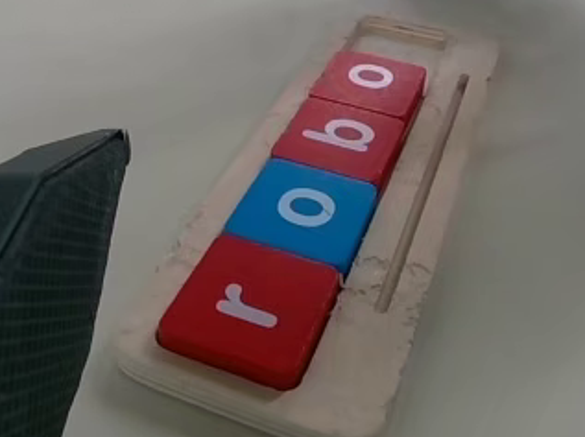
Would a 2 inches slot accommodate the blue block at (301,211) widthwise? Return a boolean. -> True
